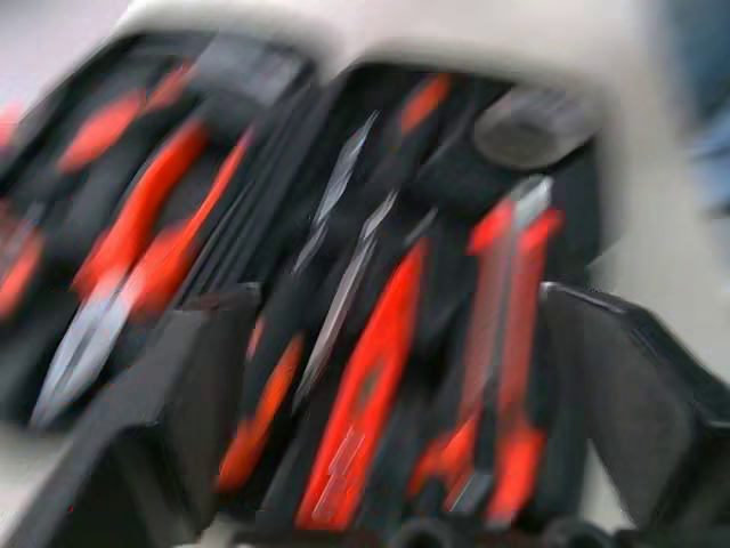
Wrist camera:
Input: depth of the spot at pixel (98, 63)
Round it. Reply in plain English.
Output: The picture puts the spot at pixel (98, 63) at a depth of 10 inches.
Input: What is the depth value of the spot at pixel (299, 377)? Round it. Reply in plain English.
Output: The picture puts the spot at pixel (299, 377) at a depth of 7 inches.
Input: How long would a straight line from the spot at pixel (270, 195) to the spot at pixel (520, 216) be? Round it. Reply in plain English.
Output: The distance of the spot at pixel (270, 195) from the spot at pixel (520, 216) is about 4 inches.
Input: Looking at this photo, what's the depth of the spot at pixel (270, 195)? Round it. Reply in plain English.
Output: The distance from the camera to the spot at pixel (270, 195) is 8 inches.
Input: So is the spot at pixel (397, 234) further from the camera than 3.9 inches, would you say?
Output: yes
Input: Length of the straight line joining the spot at pixel (299, 377) and the spot at pixel (461, 104)? Round it. Reply in plain English.
Output: In the real scene, the spot at pixel (299, 377) and the spot at pixel (461, 104) are separated by 7 inches, point to point.
Input: Need depth of the spot at pixel (461, 104) from the camera. Round it. Reply in plain English.
Output: Relative to the camera, the spot at pixel (461, 104) sits at a depth of 10 inches.
Input: Tell me the distance from the viewpoint to the spot at pixel (520, 216). Round it. Reply in plain English.
Output: From the lens, the spot at pixel (520, 216) is about 8 inches away.
